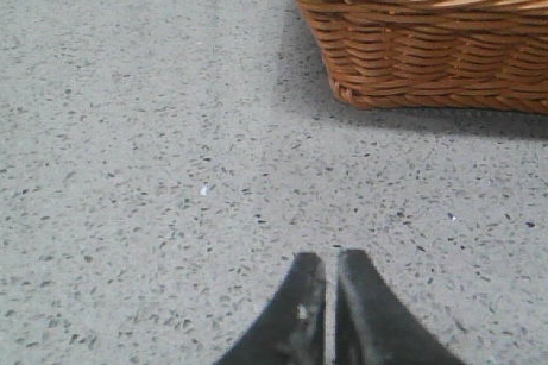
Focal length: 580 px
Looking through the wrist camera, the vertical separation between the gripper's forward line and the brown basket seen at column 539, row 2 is 5.0 cm up.
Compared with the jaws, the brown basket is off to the right.
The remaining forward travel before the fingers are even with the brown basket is 10.6 cm.
